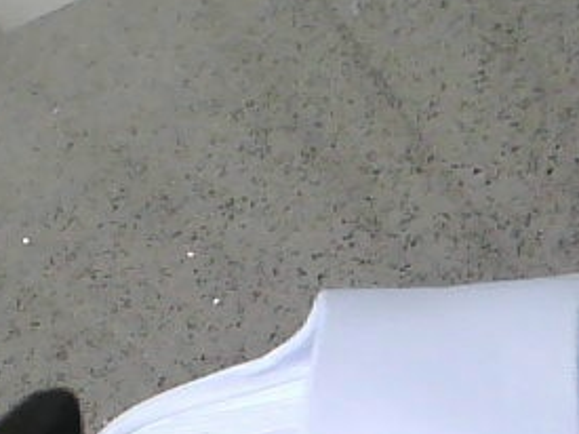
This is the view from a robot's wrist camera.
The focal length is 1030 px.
- distance from camera to the point at [382, 239]: 39.6 centimeters
- the point at [87, 296] observed depth: 48.5 centimeters
- the point at [97, 241] camera distance: 51.0 centimeters
- camera proximity the point at [577, 146] vs the point at [87, 365]: the point at [577, 146]
